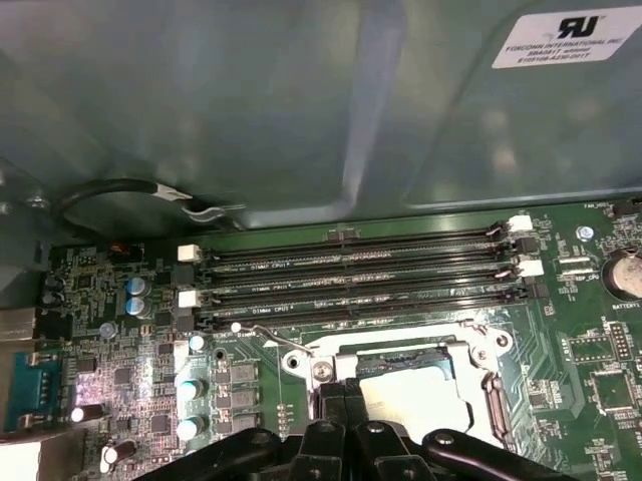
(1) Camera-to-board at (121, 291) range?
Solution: The z-distance from the camera to the board at (121, 291) is 18.3 centimetres.
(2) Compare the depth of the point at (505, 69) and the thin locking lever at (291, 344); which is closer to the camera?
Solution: The point at (505, 69) and the thin locking lever at (291, 344) differ in depth, and the closer of them is the point at (505, 69).
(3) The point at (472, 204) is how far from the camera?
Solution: From where the picture was taken, the point at (472, 204) is about 19.1 centimetres away.
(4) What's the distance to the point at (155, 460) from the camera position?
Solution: The point at (155, 460) has a depth from the camera of 16.4 centimetres.
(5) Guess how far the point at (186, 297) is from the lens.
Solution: The point at (186, 297) appears at a camera distance of 16.4 centimetres.
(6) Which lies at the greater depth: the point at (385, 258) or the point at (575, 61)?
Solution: Of the point at (385, 258) and the point at (575, 61), the one with the larger depth is the point at (385, 258).
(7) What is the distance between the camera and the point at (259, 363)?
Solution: From the lens, the point at (259, 363) is about 17.5 centimetres away.
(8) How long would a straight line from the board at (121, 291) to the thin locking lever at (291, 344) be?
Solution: The distance from the board at (121, 291) to the thin locking lever at (291, 344) is 8.2 centimetres.
